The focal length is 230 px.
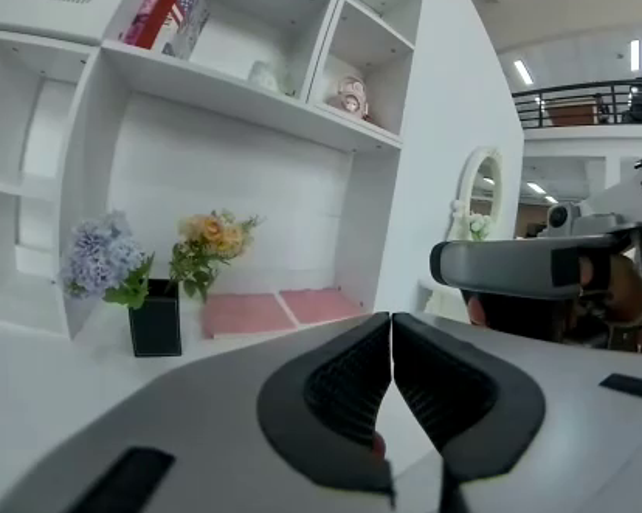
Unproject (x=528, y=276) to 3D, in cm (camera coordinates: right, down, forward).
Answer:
(8.3, 1.3, 7.4)

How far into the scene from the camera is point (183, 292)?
40.7 cm

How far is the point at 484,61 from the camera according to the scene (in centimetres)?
96.7

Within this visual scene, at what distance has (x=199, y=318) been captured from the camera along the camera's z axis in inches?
22.38

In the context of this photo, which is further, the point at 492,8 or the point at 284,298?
the point at 492,8

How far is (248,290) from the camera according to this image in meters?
0.728

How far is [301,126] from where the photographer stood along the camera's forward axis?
549mm

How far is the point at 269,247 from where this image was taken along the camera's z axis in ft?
2.381

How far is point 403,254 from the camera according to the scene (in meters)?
1.014

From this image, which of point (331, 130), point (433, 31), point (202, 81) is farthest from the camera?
point (433, 31)

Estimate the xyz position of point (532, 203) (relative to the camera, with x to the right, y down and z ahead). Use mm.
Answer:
(5469, -1128, 4393)

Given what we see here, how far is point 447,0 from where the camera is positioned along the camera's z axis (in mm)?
689

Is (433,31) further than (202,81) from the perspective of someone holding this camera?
Yes

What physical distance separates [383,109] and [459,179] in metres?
0.785

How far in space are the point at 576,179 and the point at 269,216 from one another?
5726 mm

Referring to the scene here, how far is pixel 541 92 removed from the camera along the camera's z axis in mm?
2170

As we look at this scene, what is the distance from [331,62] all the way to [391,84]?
0.765ft

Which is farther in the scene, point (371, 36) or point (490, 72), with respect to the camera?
point (490, 72)

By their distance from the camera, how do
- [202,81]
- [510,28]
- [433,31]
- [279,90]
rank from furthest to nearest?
1. [510,28]
2. [433,31]
3. [279,90]
4. [202,81]

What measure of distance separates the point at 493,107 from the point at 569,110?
2.972m

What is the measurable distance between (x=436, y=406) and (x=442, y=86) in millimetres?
1312

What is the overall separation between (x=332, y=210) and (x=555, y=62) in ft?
17.944

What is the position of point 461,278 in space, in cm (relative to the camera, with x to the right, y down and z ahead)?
(6.3, 1.3, 9.6)
